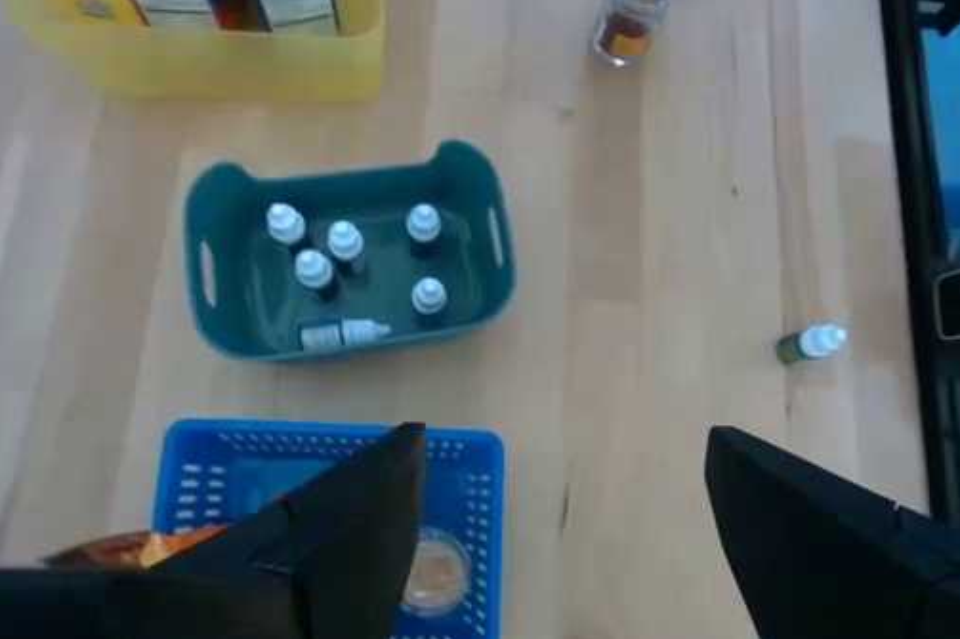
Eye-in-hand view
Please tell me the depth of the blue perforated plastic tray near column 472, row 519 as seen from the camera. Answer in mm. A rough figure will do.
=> Around 318 millimeters.
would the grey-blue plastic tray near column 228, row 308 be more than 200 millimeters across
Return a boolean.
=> False
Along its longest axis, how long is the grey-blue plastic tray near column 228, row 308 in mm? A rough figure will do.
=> Around 159 millimeters.
